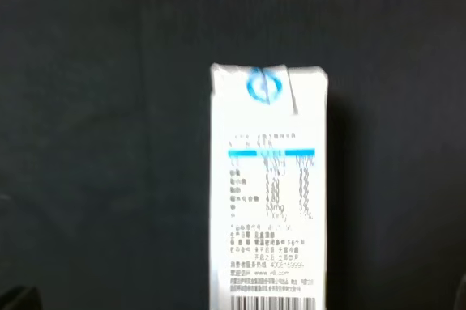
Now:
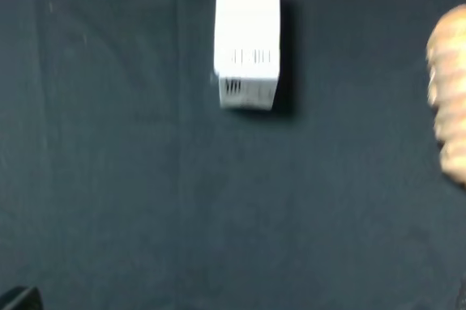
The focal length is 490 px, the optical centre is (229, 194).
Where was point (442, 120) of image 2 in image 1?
out of view
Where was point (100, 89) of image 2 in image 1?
[51, 287]
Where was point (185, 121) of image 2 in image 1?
out of view
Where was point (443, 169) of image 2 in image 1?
out of view
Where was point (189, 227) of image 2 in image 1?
out of view
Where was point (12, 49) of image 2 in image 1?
out of view
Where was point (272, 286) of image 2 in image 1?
out of view
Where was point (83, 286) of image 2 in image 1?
out of view
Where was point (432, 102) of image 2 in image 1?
out of view
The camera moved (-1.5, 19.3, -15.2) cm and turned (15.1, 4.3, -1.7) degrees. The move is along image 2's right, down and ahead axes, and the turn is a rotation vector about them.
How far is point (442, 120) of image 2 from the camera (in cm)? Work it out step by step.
In image 1: out of view, so can't triangulate
Depth by eye ≈ 37.6 cm
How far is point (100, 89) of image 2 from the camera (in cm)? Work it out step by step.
In image 1: (51, 287)
Lens distortion: small
Corrected for the turn = (51, 287) rotated by (-15.1, -4.3, 1.7) degrees = (-16, 430)
Parallax in y = 430 − 89 = 341 px
Pixels from centre = 430 − 194 = 236 px
Depth = (focal length × move down − pixels from centre × move ahead) / parallax = (490 × 19.3 − 236 × (-15.2)) / 341 = (9457 − (-3587.2)) / 341 = 13044.2 / 341 = 38.3 cm
